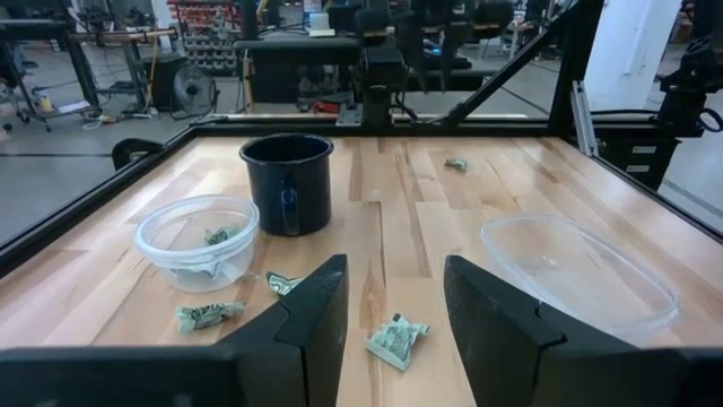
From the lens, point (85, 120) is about 3267 millimeters away.
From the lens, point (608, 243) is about 401 millimeters away.
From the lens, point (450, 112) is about 743 millimeters away.
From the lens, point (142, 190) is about 521 millimeters away.
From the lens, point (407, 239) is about 417 millimeters away.
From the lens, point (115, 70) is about 3628 millimeters away.
